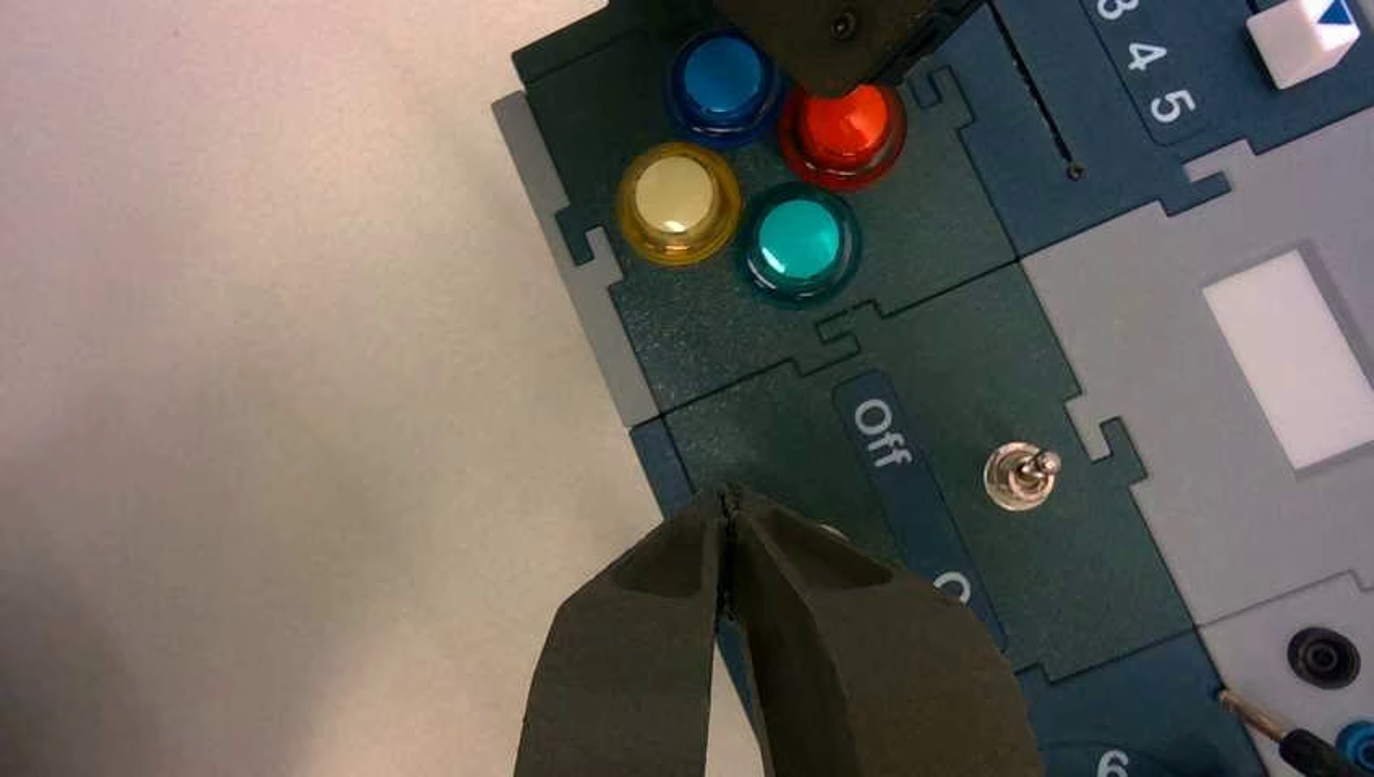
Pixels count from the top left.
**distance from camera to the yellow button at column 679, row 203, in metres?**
Roughly 0.175 metres.

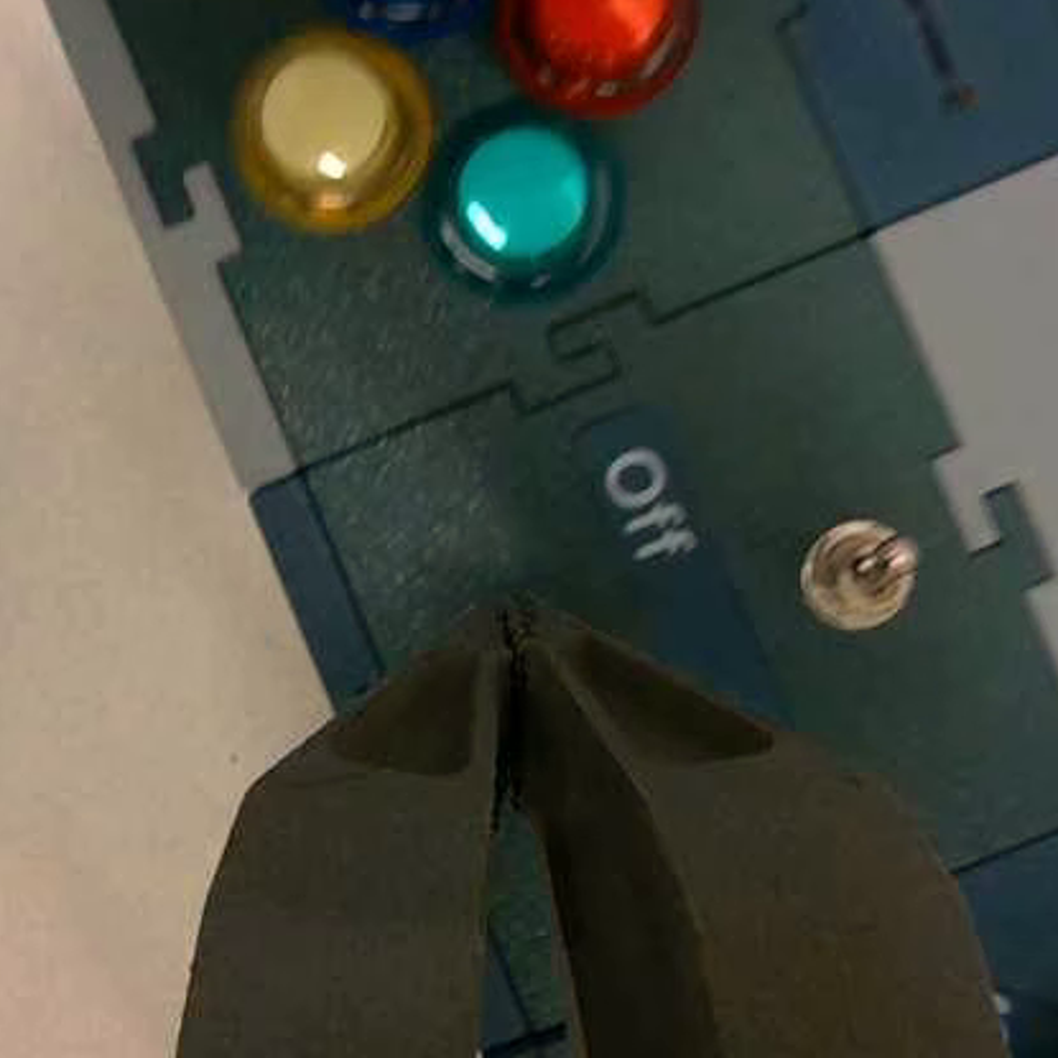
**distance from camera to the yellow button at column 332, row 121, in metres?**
Roughly 0.170 metres.

